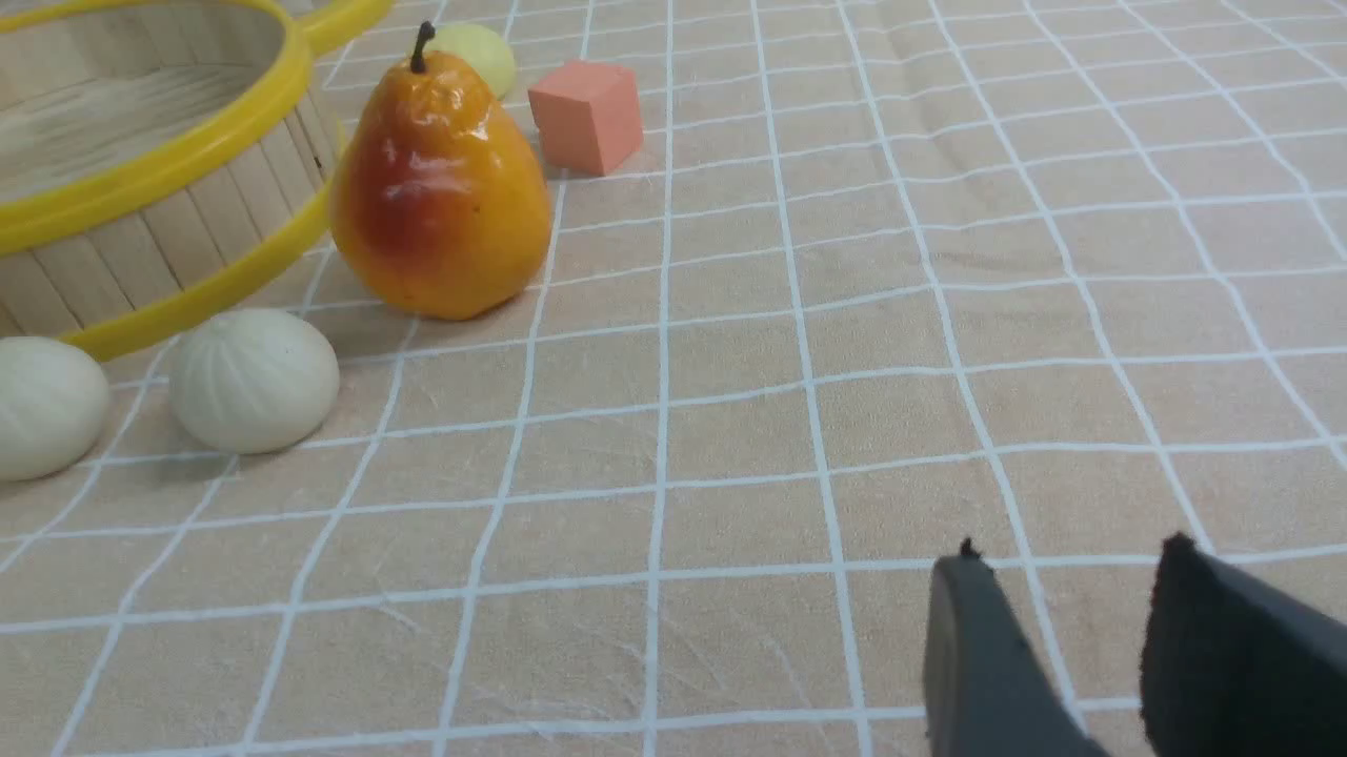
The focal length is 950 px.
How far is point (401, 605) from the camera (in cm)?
27.3
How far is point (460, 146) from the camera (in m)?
0.330
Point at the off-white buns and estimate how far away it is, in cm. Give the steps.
Location: (41, 404)
Opposite edges: (55, 341), (55, 471)
Size in pixels = 471 − 341 = 130 px
Physical size ≈ 4.5 cm
Distance = focal length × physical size / size in pixels = 950 × 4.5 / 130 = 32.9 cm
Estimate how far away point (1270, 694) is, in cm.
8.4
